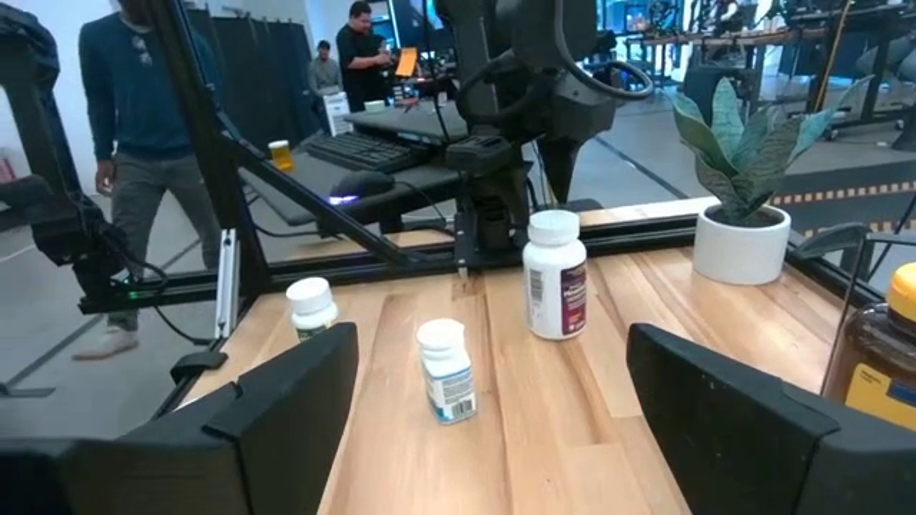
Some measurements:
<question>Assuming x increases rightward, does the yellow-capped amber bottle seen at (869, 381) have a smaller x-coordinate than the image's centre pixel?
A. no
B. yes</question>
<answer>A</answer>
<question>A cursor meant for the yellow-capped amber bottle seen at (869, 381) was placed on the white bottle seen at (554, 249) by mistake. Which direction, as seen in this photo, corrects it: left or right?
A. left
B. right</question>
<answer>B</answer>
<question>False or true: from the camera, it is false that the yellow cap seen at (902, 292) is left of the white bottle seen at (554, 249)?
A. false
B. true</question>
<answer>B</answer>
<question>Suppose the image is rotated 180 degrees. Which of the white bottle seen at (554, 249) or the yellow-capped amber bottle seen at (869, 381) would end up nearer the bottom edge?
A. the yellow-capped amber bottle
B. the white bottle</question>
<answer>B</answer>
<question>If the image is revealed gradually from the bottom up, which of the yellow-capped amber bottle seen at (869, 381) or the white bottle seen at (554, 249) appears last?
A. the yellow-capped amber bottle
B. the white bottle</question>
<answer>B</answer>
